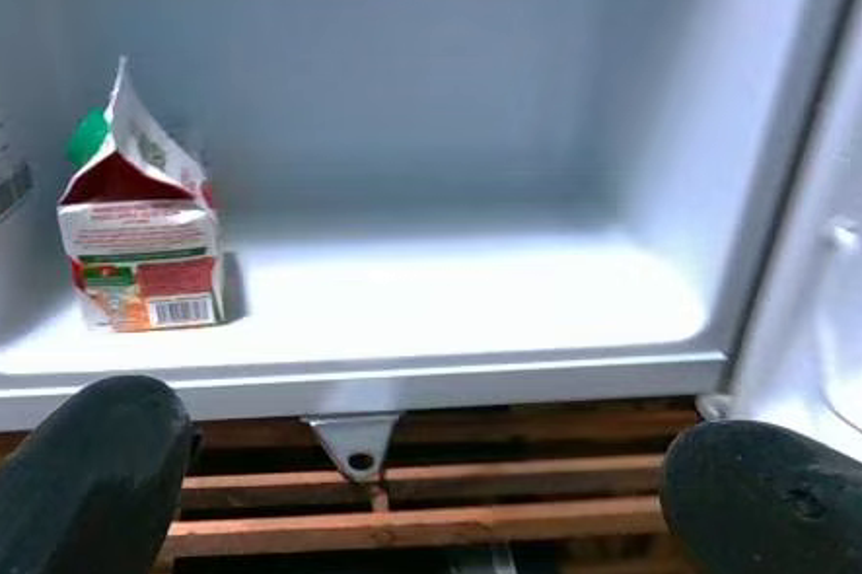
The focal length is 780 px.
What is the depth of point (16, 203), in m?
0.405
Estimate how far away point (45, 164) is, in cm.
44.2
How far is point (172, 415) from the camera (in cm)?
9.4
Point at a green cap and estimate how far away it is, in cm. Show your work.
Position in the image: (92, 127)
Edges: (72, 161), (102, 115)
Apparent span = sqrt((102 - 72)^2 + (161 - 115)^2) = 55 px
Real span: about 2.6 cm
Distance from the camera = focal length * real span / apparent span = 780 * 2.6 / 55 = 36.9 cm
